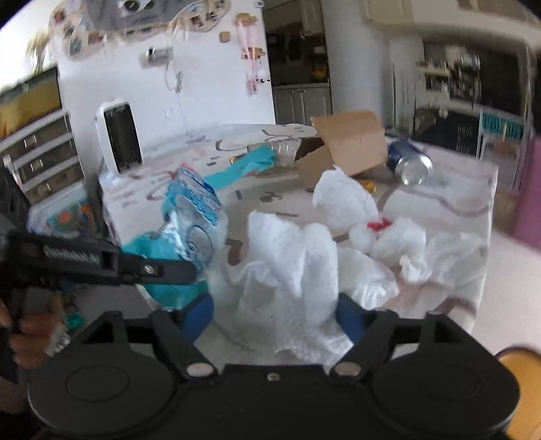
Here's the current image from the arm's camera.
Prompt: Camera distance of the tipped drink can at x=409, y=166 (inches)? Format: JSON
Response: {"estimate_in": 13.5}

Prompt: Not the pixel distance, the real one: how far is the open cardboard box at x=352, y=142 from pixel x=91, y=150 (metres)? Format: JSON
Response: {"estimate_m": 1.095}

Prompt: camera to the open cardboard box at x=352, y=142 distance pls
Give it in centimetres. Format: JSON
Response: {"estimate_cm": 32.0}

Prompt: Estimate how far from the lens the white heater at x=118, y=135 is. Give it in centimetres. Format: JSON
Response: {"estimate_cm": 52.5}

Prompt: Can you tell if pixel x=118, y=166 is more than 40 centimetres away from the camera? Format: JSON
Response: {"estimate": true}

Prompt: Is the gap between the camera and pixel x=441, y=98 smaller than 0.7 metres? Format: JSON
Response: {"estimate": false}

